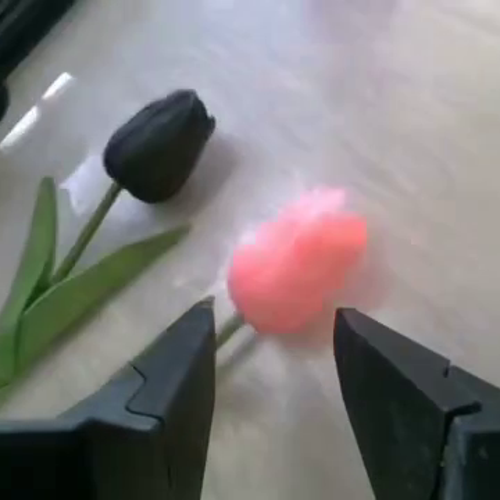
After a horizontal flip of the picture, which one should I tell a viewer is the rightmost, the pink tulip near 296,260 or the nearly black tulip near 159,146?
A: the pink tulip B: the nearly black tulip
B
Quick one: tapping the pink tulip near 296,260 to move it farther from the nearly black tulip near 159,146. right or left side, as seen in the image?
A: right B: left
B
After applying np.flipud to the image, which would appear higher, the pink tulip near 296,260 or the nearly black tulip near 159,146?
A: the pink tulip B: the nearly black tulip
A
